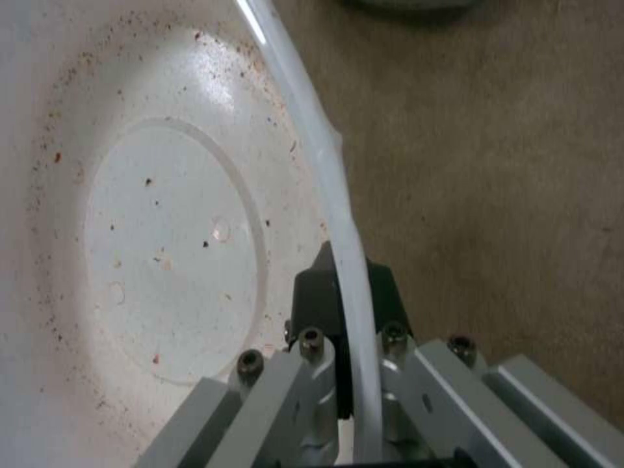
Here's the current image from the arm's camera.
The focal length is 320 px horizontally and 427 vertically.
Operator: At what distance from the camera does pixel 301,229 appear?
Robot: 0.160 m
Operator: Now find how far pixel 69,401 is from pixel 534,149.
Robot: 0.739 m
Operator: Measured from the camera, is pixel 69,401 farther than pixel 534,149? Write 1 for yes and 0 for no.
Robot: 0
